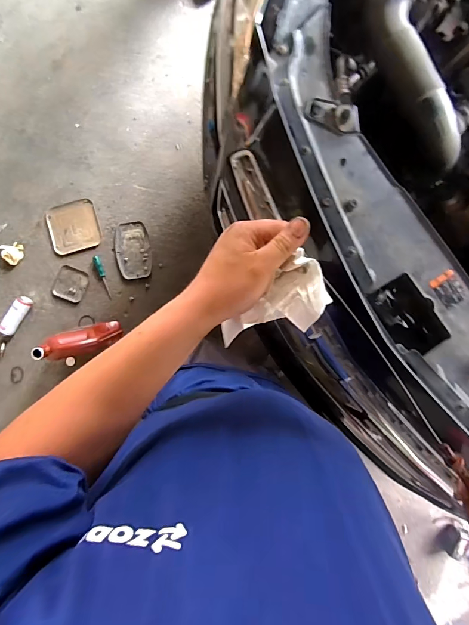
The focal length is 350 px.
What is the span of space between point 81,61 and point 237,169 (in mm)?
1356

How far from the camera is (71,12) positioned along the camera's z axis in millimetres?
1461

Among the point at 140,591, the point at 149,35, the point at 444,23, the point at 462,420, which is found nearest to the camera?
the point at 140,591

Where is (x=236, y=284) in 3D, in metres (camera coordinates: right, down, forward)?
(0.002, -0.028, 0.325)

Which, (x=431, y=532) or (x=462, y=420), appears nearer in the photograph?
(x=462, y=420)

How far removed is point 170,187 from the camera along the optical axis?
149.6cm

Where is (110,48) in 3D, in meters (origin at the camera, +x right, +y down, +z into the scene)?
(-0.550, -1.183, 1.454)

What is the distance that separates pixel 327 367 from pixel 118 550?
52.3cm

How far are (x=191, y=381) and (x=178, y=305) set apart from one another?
1.011ft

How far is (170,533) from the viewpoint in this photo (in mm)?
237

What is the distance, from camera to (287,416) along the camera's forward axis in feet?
1.346

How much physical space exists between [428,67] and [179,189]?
1110 millimetres

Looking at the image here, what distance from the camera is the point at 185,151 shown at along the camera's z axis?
4.826 feet

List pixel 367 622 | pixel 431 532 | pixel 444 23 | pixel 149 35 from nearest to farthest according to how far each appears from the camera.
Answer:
pixel 367 622 < pixel 444 23 < pixel 149 35 < pixel 431 532

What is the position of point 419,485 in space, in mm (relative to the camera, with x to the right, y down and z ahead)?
(411, 375, 801)

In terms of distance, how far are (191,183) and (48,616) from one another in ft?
4.903

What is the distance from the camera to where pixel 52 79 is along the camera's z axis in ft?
4.837

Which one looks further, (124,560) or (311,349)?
(311,349)

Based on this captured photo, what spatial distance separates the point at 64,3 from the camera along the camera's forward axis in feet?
4.797

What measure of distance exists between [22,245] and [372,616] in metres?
1.706

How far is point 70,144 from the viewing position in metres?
1.496

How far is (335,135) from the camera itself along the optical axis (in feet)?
1.905

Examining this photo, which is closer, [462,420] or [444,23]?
[462,420]
